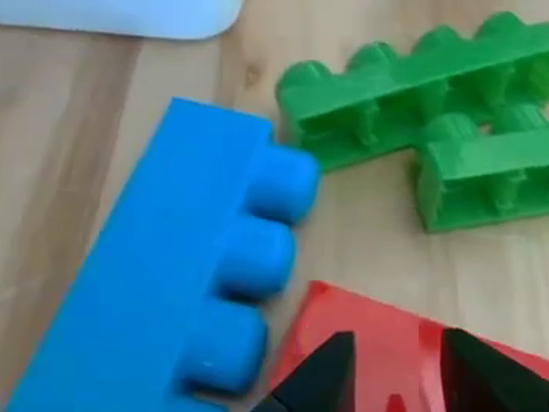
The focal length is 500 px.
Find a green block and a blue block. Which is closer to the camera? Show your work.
Green block: at (361, 111), depth ≈ 18.9 cm
Blue block: at (152, 336), depth ≈ 14.0 cm
Comparison: 14.0 < 18.9
Closer to the camera: blue block
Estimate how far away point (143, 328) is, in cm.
14.1
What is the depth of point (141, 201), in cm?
15.8
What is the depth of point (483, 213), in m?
0.197
